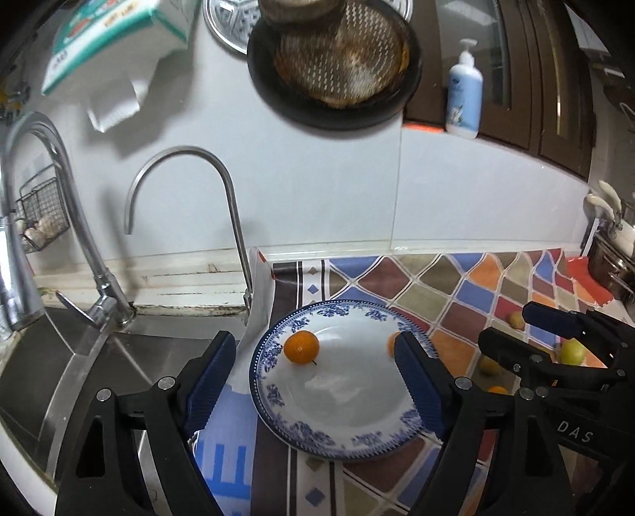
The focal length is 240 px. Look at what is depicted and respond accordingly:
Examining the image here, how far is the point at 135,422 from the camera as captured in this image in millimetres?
53

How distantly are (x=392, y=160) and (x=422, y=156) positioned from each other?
1.98 inches

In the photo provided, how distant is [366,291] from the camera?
38.1 cm

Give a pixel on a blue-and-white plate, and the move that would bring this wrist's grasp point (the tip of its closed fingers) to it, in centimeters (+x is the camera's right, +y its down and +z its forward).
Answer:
(278, 413), offset (-3.6, 10.7, 7.9)

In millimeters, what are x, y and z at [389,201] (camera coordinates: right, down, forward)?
(115, -107, 353)

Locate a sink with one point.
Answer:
[60,357]

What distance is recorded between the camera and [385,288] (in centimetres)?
38.1

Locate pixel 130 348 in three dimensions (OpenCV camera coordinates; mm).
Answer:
(-303, 128, 302)

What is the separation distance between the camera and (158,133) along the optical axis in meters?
0.266

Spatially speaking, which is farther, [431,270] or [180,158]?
[431,270]

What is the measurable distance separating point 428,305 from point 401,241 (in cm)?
11.9

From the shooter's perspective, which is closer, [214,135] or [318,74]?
[318,74]

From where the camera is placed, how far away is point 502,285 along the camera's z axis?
1.213 ft

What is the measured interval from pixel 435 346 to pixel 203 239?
387 mm

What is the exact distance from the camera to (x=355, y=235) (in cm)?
38.6

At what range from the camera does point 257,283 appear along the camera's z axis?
30.6 centimetres

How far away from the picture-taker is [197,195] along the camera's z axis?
13.03 inches

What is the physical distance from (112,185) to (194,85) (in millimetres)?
227

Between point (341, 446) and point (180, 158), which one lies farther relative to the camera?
point (180, 158)
